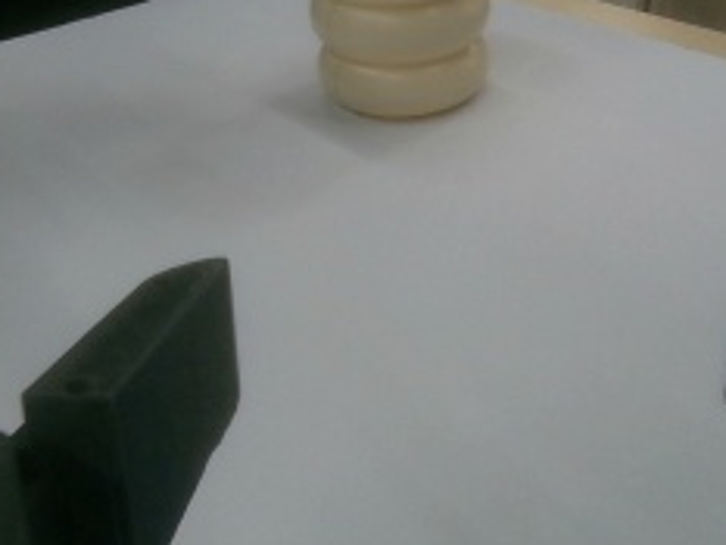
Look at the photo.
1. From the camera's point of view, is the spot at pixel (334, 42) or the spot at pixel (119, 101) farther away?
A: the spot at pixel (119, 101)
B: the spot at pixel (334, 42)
A
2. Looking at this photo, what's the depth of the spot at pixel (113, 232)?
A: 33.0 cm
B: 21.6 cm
A
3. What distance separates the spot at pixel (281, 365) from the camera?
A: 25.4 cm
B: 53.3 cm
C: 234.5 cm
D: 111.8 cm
A
